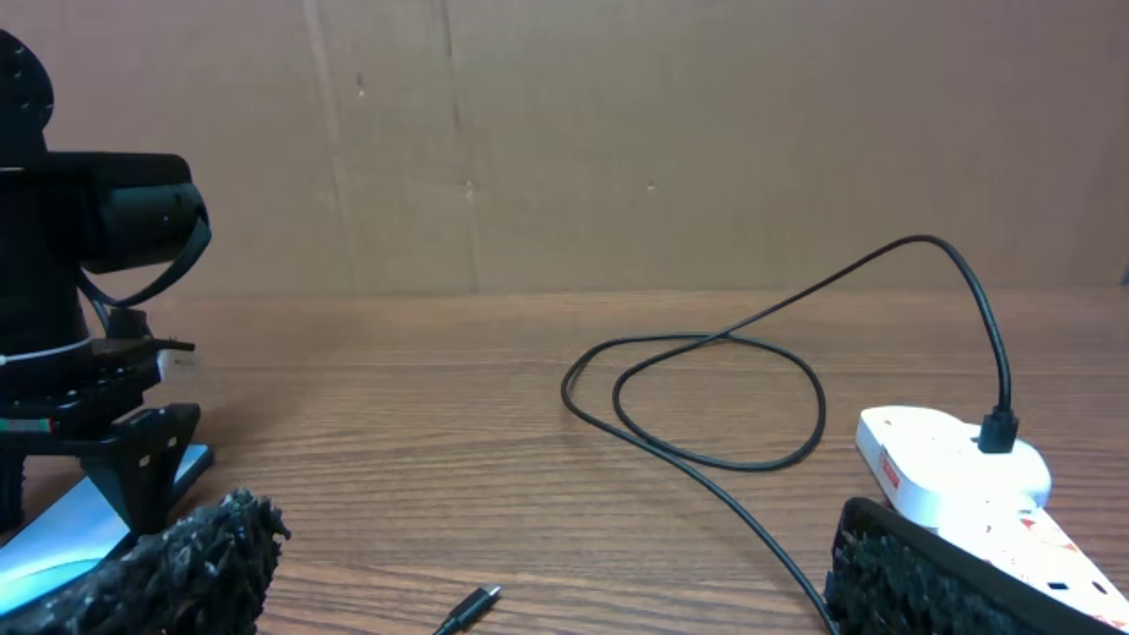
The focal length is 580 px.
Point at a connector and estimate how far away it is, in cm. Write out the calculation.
Location: (1001, 422)
Opposite edges: (993, 453), (1004, 410)
Size in the image = sqrt((1004 - 993)^2 + (453 - 410)^2) = 44 px
Real size: about 2.2 cm
Depth = focal length * real size / size in the image = 580 * 2.2 / 44 = 29.0 cm
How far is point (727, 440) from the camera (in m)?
0.390
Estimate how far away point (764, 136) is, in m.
0.551
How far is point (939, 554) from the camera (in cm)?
7.2
